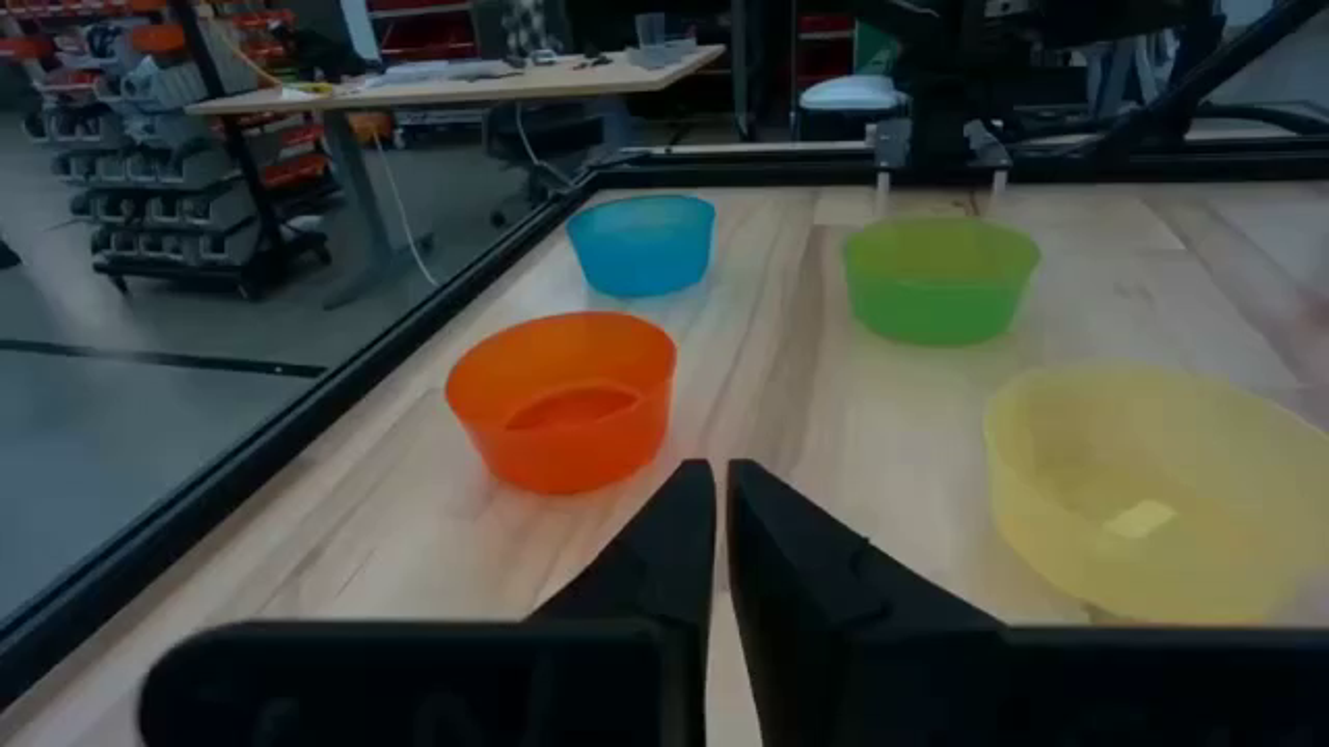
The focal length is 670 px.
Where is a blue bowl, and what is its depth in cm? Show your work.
Pixel: (644, 235)
Edges: (575, 252), (712, 241)
Span in pixels = sqrt((712 - 575)^2 + (252 - 241)^2) = 137 px
Real span ≈ 10.9 cm
Distance = focal length * real span / span in pixels = 670 * 10.9 / 137 = 53.3 cm
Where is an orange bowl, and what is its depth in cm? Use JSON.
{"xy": [561, 384], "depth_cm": 41.5}
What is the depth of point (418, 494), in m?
0.34
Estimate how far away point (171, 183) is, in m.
3.04
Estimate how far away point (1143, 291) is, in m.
0.46
